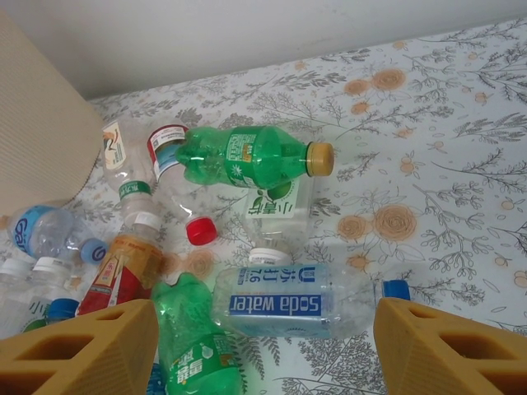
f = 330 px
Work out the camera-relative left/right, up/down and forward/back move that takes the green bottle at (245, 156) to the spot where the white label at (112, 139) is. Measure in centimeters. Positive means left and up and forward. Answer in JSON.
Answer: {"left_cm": 19.2, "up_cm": 4.2, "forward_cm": 14.8}
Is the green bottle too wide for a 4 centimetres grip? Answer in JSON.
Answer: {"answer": true}
